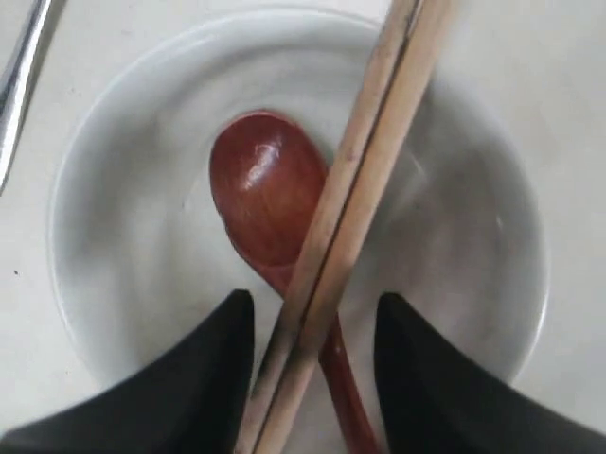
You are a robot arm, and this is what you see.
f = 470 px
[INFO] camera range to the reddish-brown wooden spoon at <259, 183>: 147mm.
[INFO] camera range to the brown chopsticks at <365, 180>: 104mm.
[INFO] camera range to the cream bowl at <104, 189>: 136mm.
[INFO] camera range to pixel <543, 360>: 174mm.
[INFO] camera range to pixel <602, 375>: 173mm.
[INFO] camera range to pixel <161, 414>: 62mm.
